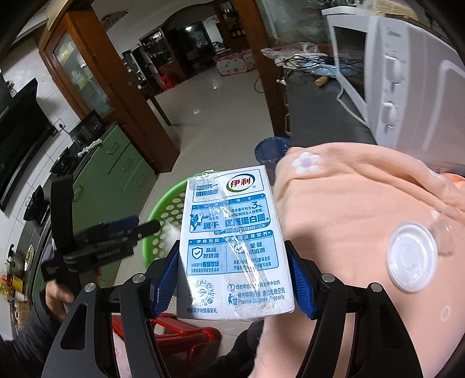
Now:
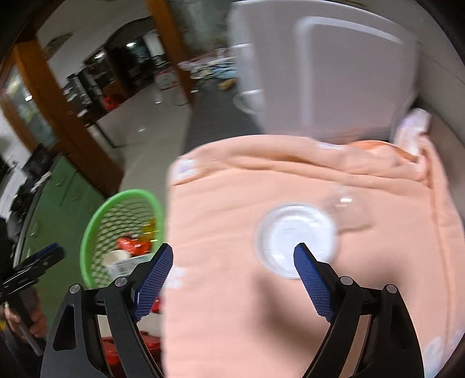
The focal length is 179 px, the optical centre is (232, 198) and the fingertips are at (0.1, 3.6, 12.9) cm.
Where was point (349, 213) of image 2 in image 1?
[442, 240]
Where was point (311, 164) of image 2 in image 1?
[421, 187]
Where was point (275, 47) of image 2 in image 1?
[424, 76]
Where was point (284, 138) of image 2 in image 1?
[407, 158]
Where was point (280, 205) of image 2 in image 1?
[403, 222]
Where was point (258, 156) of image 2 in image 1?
[381, 168]
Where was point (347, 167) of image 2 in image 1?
[443, 197]
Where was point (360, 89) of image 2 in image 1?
out of view
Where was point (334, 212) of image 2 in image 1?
[434, 237]
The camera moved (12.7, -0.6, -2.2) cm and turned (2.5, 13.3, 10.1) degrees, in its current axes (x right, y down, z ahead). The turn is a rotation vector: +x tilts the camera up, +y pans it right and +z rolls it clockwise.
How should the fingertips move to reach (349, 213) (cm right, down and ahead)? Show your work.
In image 1: (442, 240)
Lens distortion: too large to triangulate
Depth ≈ 20.3 cm
Right of the camera ≈ 15.7 cm
Down from the camera ≈ 2.1 cm
Offset = (right, down, depth) - fingertips = (15.7, 2.1, 20.3) - (0.1, 3.6, 12.9) = (15.6, -1.5, 7.4) cm
Is that point where the fingertips would close? no
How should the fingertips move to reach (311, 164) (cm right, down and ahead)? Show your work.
In image 1: (421, 187)
Lens distortion: too large to triangulate
Depth ≈ 24.3 cm
Right of the camera ≈ 11.6 cm
Down from the camera ≈ -4.9 cm
Offset = (right, down, depth) - fingertips = (11.6, -4.9, 24.3) - (0.1, 3.6, 12.9) = (11.5, -8.5, 11.4) cm
Is that point where the fingertips would close? no
